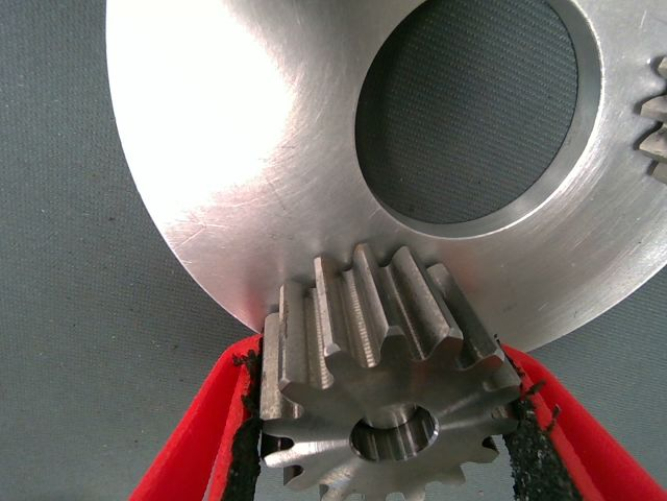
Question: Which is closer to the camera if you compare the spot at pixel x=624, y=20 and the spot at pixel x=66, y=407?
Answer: The spot at pixel x=624, y=20

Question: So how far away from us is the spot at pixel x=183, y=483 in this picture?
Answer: 5.9 cm

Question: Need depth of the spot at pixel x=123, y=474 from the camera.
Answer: 13.5 cm

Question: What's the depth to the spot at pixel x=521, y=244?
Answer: 9.8 cm

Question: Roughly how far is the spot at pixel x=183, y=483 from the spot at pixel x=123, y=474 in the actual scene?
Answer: 9.9 cm

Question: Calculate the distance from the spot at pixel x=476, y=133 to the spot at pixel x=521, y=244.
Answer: 2.9 cm

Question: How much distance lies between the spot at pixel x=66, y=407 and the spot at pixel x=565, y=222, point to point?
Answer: 14.4 cm

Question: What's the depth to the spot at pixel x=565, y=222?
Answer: 9.7 cm

